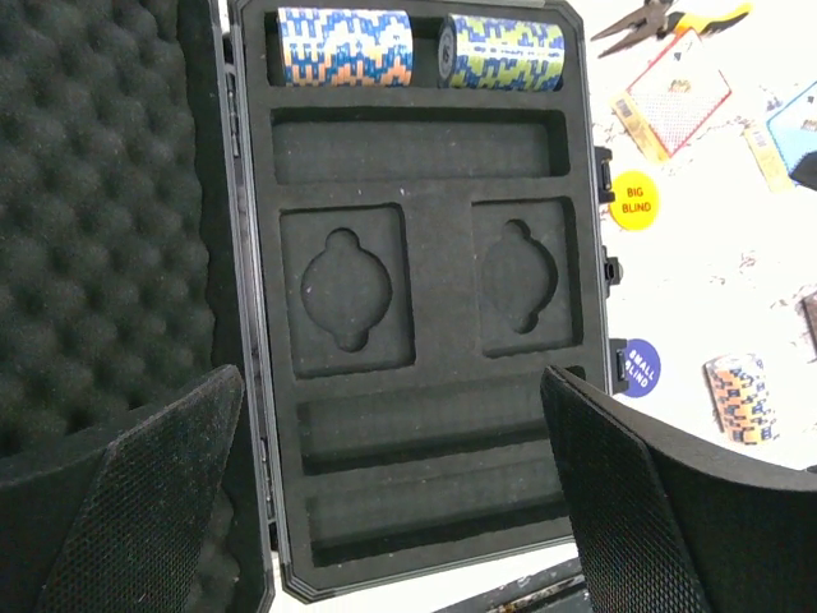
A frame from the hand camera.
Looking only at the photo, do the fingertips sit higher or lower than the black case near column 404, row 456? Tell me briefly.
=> In the photo, the fingertips appear higher than the black case near column 404, row 456.
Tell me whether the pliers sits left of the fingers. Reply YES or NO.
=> NO
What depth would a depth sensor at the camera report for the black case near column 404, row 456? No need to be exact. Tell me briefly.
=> It's 29 cm away.
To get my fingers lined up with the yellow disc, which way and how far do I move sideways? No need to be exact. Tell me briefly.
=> It's 18 cm right.
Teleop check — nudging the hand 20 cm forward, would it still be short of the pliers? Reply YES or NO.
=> YES
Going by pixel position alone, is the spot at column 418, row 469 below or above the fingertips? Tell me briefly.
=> The spot at column 418, row 469 appears below the fingertips in the picture.
